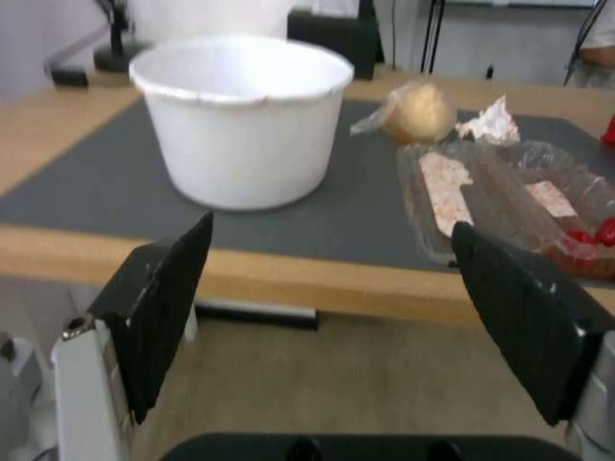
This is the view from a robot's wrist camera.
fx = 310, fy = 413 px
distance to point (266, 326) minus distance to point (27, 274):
1011 mm
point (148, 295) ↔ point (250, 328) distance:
1235 mm
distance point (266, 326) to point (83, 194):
1019 mm
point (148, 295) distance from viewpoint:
80 mm
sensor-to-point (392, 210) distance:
333 mm
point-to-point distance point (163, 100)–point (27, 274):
169 mm
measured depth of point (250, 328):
1267 mm
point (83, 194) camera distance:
318 mm
